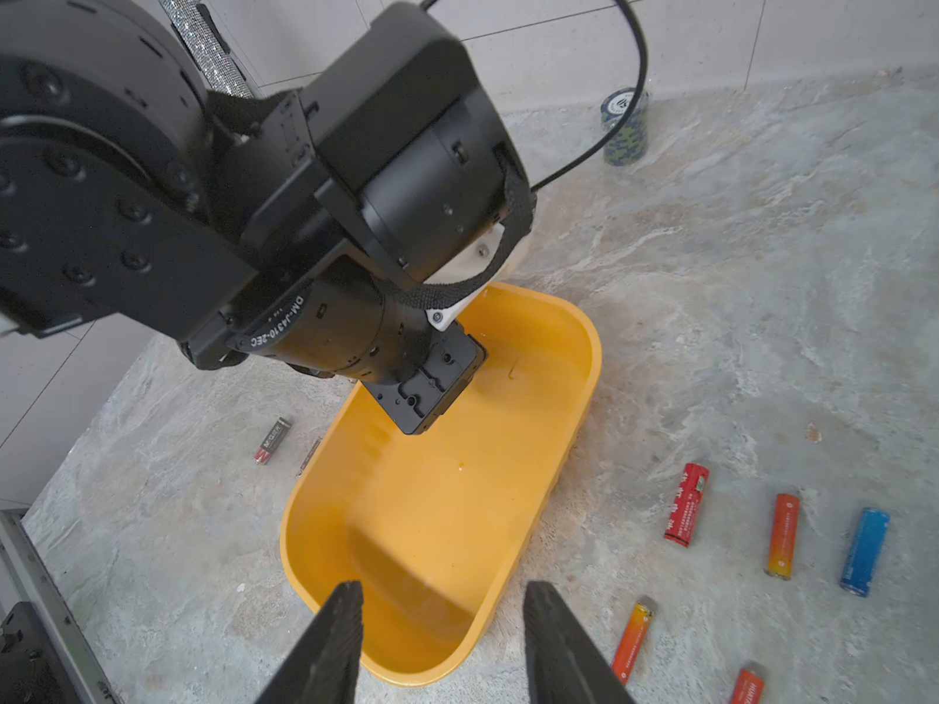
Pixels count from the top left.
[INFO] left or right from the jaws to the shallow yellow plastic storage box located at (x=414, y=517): left
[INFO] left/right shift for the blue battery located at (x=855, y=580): right by 21 centimetres
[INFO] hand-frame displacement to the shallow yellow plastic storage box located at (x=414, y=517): left by 2 centimetres, down by 15 centimetres and forward by 18 centimetres
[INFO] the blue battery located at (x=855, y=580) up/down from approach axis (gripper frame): down by 9 centimetres
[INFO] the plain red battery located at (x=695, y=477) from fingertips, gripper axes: right by 16 centimetres, down by 8 centimetres and forward by 13 centimetres
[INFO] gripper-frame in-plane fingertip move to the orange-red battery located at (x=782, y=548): right by 19 centimetres and down by 9 centimetres
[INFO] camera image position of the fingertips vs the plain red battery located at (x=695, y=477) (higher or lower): lower
